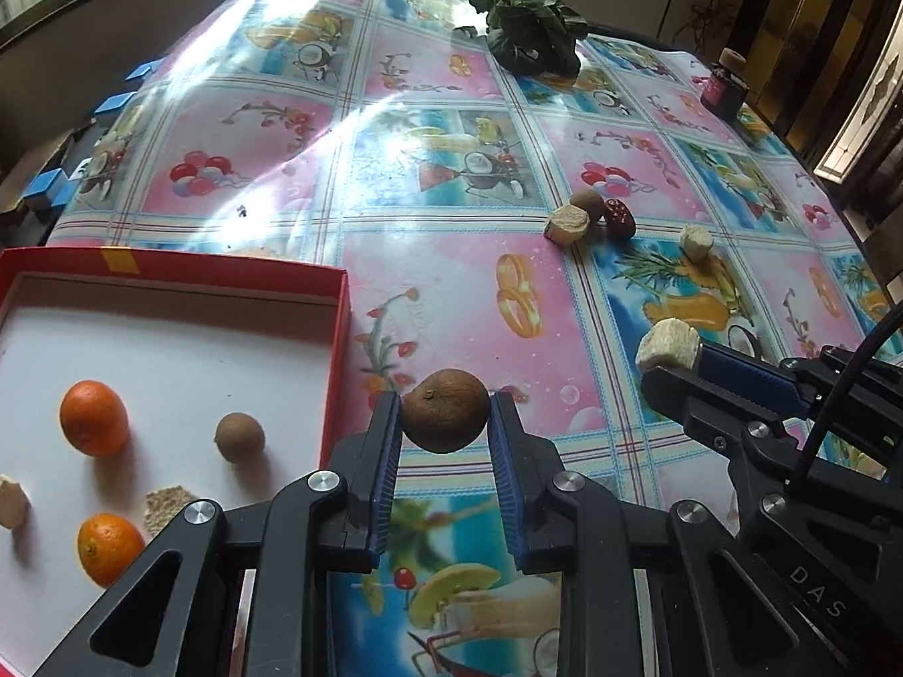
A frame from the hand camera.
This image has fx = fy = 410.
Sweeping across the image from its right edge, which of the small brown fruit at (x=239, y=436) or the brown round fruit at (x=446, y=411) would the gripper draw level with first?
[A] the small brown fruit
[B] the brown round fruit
[B] the brown round fruit
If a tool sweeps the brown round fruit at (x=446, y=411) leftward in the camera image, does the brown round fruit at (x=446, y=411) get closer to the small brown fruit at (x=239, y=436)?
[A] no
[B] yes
[B] yes
